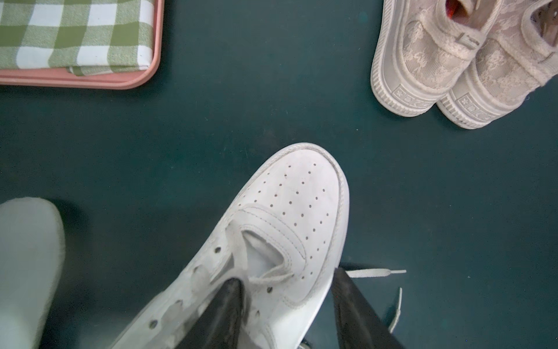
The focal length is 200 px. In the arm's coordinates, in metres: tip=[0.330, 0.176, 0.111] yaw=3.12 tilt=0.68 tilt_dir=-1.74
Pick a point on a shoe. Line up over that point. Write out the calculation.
Shoe: pixel (296, 205)
Spot straight below the gripper: (270, 249)
Gap right in the picture ≈ 0.015 m
Gap up in the picture ≈ 0.037 m
Picture right, in the arm's axes = (cos(yaw), sin(yaw)) = (cos(3.12), sin(3.12)) = (-1.000, 0.022)
Picture up, in the arm's axes = (-sin(yaw), cos(yaw)) = (-0.022, -1.000)
Move = gap right × picture right + gap up × picture up = 0.015 × (-1.000, 0.022) + 0.037 × (-0.022, -1.000) = (-0.016, -0.037) m
Target = tip + move = (0.330, 0.176) + (-0.016, -0.037) = (0.314, 0.139) m
Length of the move = √((-0.016)² + (-0.037)²) = 0.040 m
Lined up before moving (within 0.02 m)? 0.040 ≥ 0.02, so no
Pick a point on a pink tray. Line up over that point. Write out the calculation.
Pink tray: pixel (120, 81)
Spot straight below the gripper: (270, 249)
Gap right in the picture ≈ -0.149 m
Gap up in the picture ≈ 0.148 m
Picture right, in the arm's axes = (cos(yaw), sin(yaw)) = (cos(3.12), sin(3.12)) = (-1.000, 0.022)
Picture up, in the arm's axes = (-sin(yaw), cos(yaw)) = (-0.022, -1.000)
Move = gap right × picture right + gap up × picture up = -0.149 × (-1.000, 0.022) + 0.148 × (-0.022, -1.000) = (0.146, -0.151) m
Target = tip + move = (0.330, 0.176) + (0.146, -0.151) = (0.476, 0.025) m
Length of the move = √(0.146² + (-0.151)²) = 0.210 m
Lined up before moving (within 0.02 m)? 0.210 ≥ 0.02, so no
